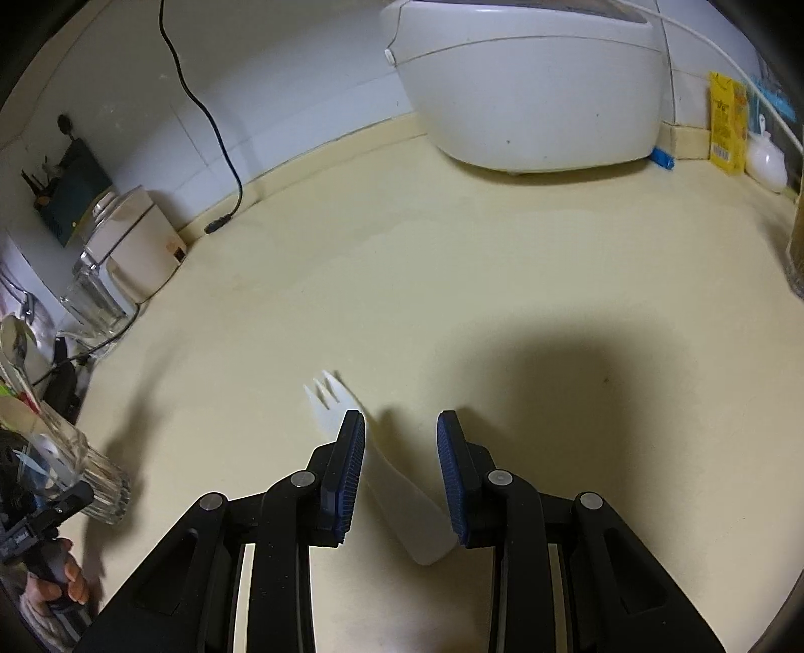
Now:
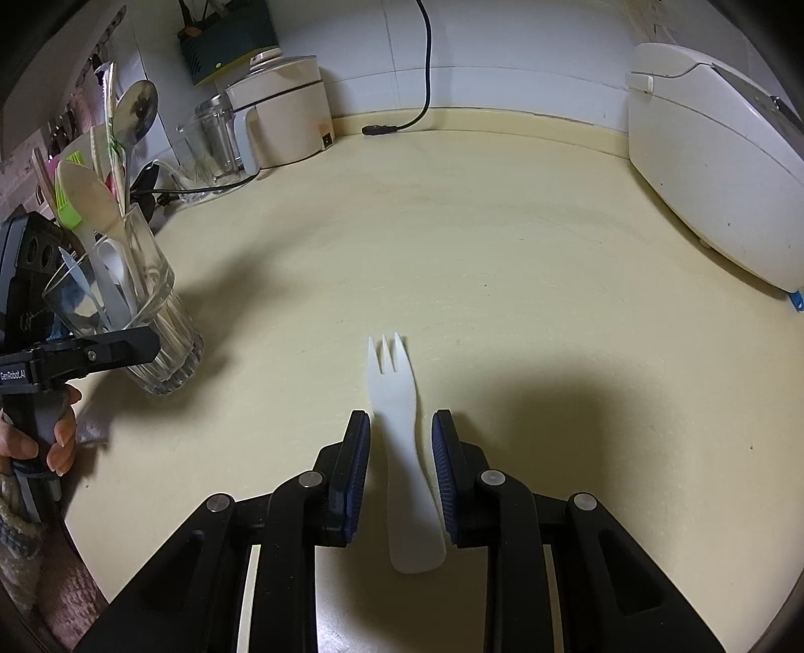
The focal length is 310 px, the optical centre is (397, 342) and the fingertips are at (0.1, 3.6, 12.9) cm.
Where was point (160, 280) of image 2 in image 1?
[79, 445]
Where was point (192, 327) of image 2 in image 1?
[115, 468]
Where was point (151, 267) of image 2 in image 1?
[72, 437]
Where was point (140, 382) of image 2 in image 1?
[103, 519]
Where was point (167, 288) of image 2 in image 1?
[85, 449]
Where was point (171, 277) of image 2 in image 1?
[84, 440]
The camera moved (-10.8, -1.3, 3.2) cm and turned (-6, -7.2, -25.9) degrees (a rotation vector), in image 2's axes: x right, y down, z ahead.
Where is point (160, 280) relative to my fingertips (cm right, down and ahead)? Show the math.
Match in image 1: (79, 445)
Lens distortion: too large to triangulate
Depth ≈ 14.2 cm
Right of the camera ≈ -14.2 cm
Down from the camera ≈ -3.7 cm
Offset = (right, down, depth) - fingertips = (-14.2, -3.7, 14.2) - (0.1, 3.6, 12.9) = (-14.3, -7.3, 1.3) cm
Is that point where the fingertips would close? no
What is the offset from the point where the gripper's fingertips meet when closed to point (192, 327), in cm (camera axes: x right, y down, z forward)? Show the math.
Match in image 1: (115, 468)
Lens distortion: too large to triangulate
Depth ≈ 17.4 cm
Right of the camera ≈ -13.7 cm
Down from the camera ≈ -1.0 cm
Offset = (right, down, depth) - fingertips = (-13.7, -1.0, 17.4) - (0.1, 3.6, 12.9) = (-13.8, -4.6, 4.5) cm
Is that point where the fingertips would close? no
